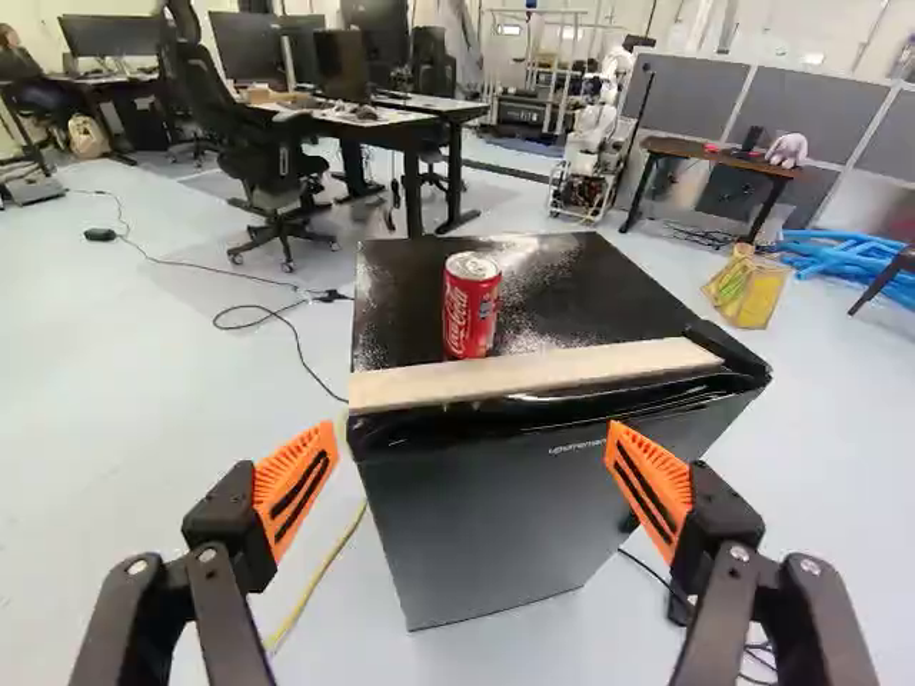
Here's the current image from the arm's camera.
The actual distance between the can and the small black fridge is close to 327 millimeters.
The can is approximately 60 millimeters in width.
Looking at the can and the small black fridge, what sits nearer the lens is the can.
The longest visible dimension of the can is 118 millimeters.
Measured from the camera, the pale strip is 380 millimeters away.
